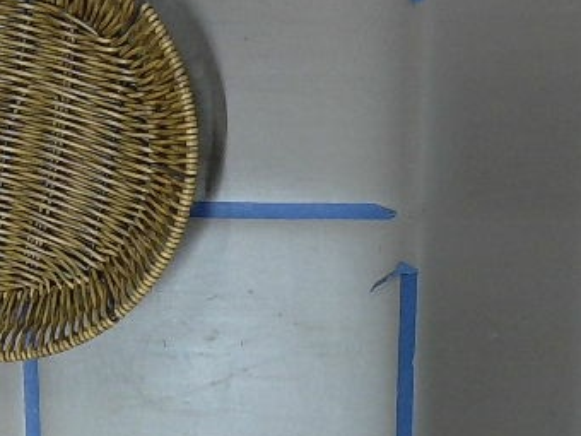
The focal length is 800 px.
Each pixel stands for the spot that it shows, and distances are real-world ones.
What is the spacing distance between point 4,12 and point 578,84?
33.4 cm

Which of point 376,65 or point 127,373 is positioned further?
point 127,373

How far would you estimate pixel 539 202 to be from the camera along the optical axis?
462 millimetres

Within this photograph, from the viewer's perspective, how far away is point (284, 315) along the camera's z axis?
19.13 inches

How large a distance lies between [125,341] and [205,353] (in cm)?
5.1

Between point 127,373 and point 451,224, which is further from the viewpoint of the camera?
point 127,373

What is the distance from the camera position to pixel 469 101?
1.505ft

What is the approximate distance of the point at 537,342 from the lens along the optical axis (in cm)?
47.2

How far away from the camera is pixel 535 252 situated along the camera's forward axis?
466 mm

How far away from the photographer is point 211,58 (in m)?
0.47

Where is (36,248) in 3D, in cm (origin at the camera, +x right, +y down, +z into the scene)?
(-15.5, 1.9, 48.8)

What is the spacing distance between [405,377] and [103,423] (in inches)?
7.65

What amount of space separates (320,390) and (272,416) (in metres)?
0.04

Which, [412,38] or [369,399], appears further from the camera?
[369,399]

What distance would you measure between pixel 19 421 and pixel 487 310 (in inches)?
12.01

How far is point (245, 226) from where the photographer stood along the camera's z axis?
48.1cm

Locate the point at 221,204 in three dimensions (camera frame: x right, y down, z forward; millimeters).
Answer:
(-42, -8, 481)

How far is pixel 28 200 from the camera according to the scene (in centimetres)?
48.6

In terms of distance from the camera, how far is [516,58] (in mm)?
453

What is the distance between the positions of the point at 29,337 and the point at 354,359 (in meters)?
0.20

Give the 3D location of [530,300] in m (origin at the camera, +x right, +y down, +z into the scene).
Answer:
(0.141, 0.048, 0.469)
